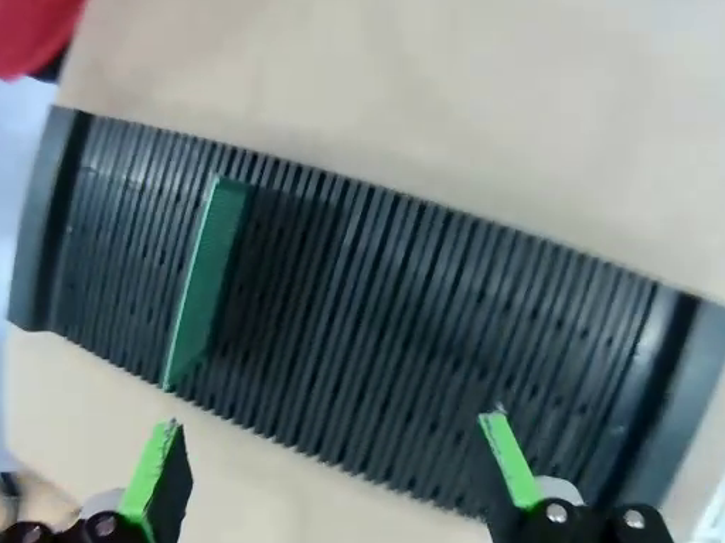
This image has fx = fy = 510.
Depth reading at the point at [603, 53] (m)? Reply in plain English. From where the picture was taken, the point at [603, 53] is about 0.289 meters away.
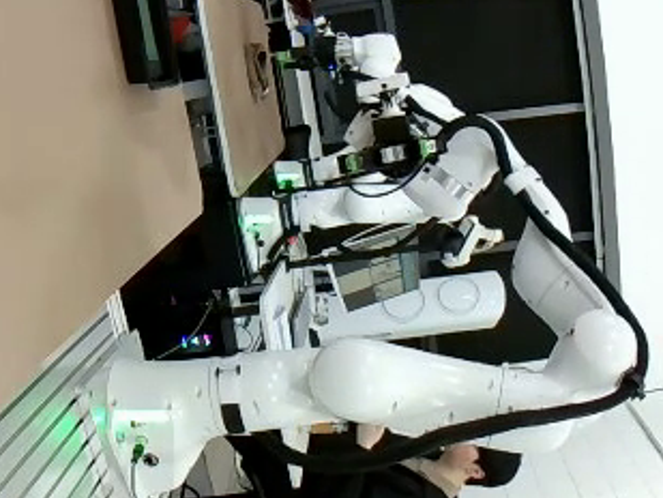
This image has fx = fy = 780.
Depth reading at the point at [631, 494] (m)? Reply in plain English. From where the picture was taken, the point at [631, 494] is about 3.880 meters away.
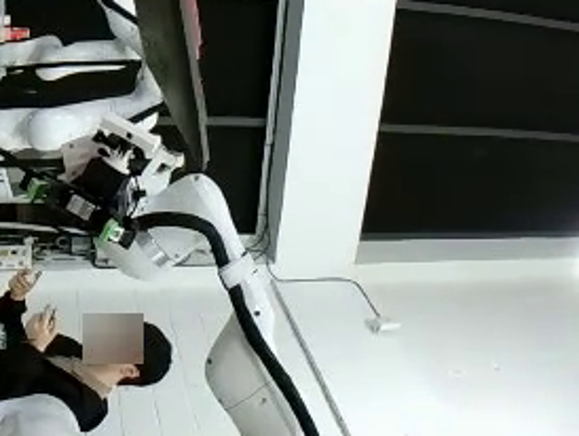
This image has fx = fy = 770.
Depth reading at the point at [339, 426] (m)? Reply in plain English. From where the picture was taken, the point at [339, 426] is about 3.923 meters away.
